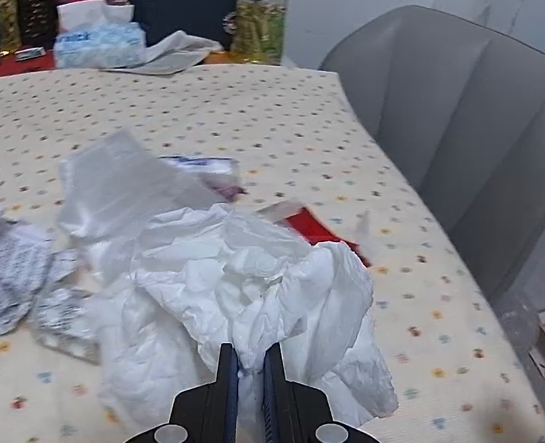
The surface at (177, 1) and the surface at (492, 297): which is further from the camera?
Answer: surface at (177, 1)
Camera-to-surface at (291, 153) range? [inches]
Answer: 16.0
What's the z-distance of the surface at (318, 287) from the camera? [inches]
Answer: 4.6
How far is the surface at (298, 90) away from the surface at (291, 153)? [inches]
Answer: 7.7
Of the two, the surface at (204, 253) and the surface at (298, 90), which one is farther back?
Answer: surface at (298, 90)
Can you tell how far the surface at (523, 381) is from the camera? [inches]
Answer: 8.5
Please estimate how far the surface at (177, 1) lies from the surface at (318, 287). [inches]
Answer: 26.4
